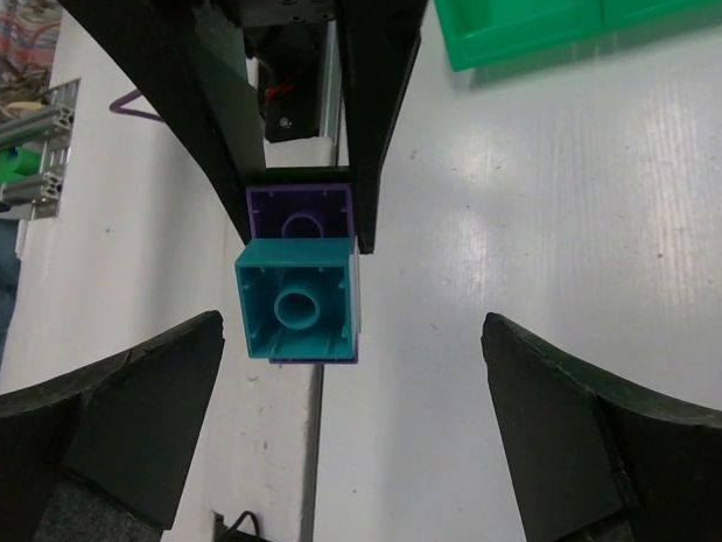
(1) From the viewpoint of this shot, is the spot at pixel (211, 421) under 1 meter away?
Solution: Yes.
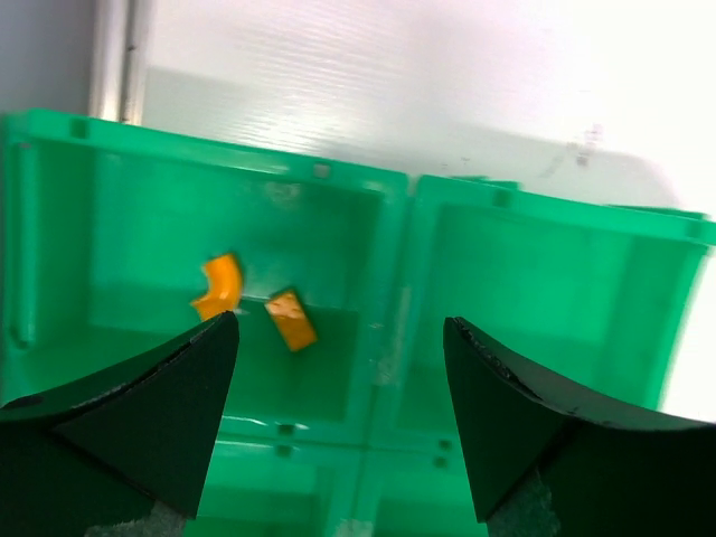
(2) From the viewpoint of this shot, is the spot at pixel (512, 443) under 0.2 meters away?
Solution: Yes.
